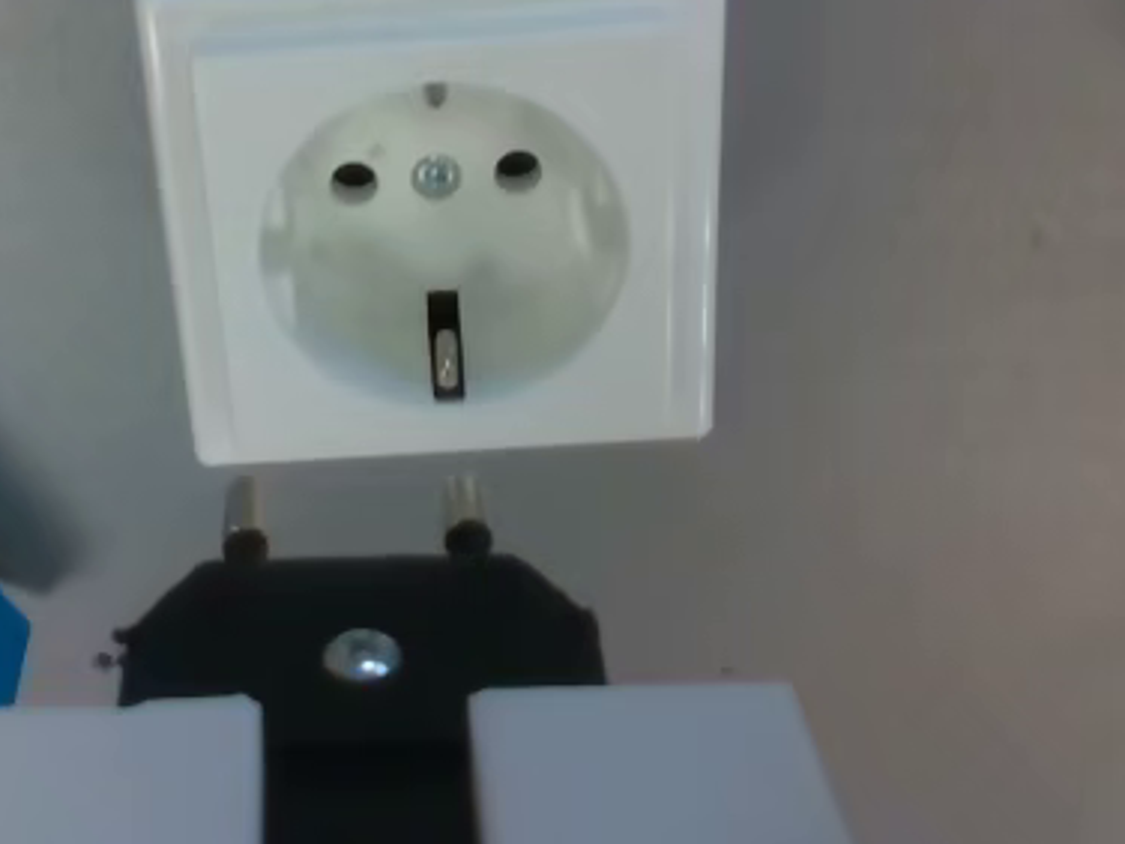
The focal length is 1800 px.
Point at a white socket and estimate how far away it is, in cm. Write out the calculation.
Position in the image: (429, 43)
Endpoints: (159, 161), (717, 119)
Size in pixels = √((717 - 159)² + (161 - 119)²) = 560 px
Actual size ≈ 5.9 cm
Depth = focal length × actual size / size in pixels = 1800 × 5.9 / 560 = 19.0 cm
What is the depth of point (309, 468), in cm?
27.2
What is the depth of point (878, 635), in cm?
28.6
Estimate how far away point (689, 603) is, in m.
0.28
